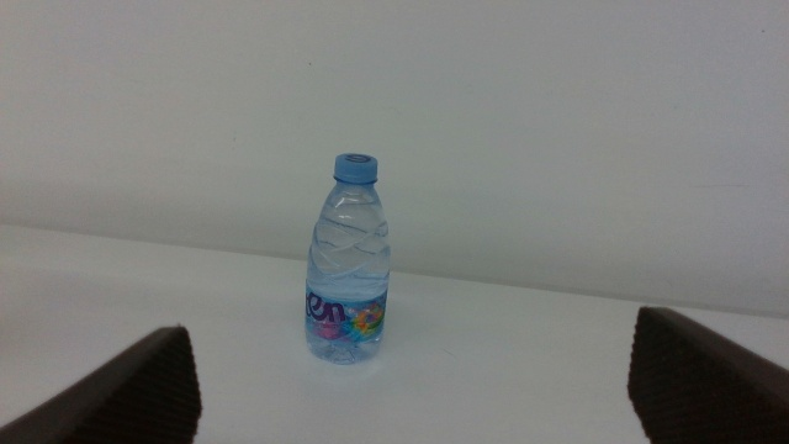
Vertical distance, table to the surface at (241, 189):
0.055 m.
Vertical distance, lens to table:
0.272 m.
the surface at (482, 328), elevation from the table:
0.000 m.
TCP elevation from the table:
0.200 m.
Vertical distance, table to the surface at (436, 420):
0.000 m.
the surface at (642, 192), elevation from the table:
0.109 m.
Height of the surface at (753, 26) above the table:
0.290 m.
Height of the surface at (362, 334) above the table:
0.037 m.
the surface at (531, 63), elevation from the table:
0.231 m.
